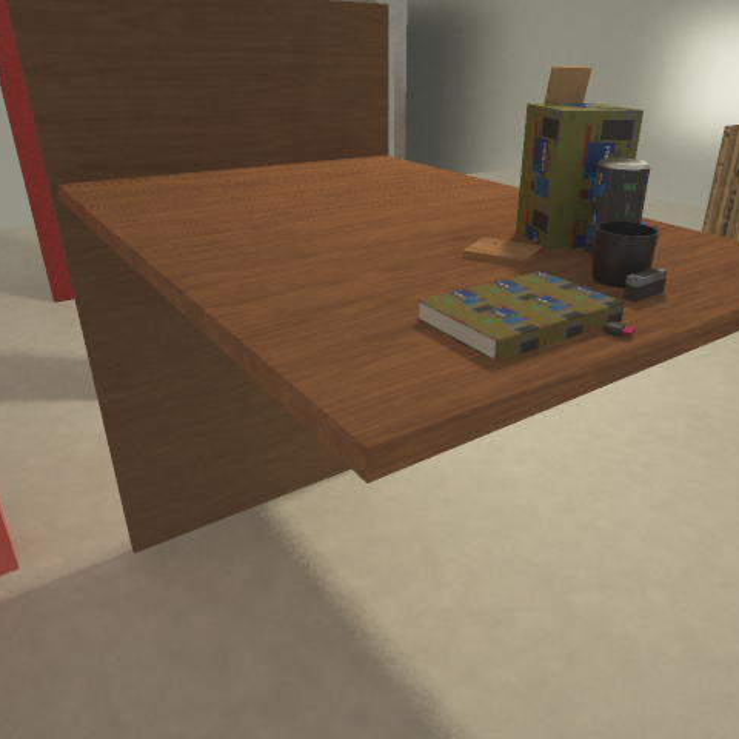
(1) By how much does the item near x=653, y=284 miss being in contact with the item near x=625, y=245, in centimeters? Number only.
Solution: 1
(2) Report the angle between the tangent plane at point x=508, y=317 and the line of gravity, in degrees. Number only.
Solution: 90
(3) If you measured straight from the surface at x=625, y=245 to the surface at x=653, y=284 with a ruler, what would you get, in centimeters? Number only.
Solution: 5
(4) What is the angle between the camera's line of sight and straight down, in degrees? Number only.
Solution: 63
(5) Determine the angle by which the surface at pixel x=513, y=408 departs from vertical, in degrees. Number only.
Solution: 0
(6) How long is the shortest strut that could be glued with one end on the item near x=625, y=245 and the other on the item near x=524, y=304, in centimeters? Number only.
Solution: 7
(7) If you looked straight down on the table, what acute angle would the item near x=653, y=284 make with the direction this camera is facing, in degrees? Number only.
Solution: 56
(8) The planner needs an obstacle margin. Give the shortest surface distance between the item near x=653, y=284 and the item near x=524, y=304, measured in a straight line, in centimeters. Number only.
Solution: 5
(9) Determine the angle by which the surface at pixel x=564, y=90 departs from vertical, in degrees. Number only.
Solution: 15
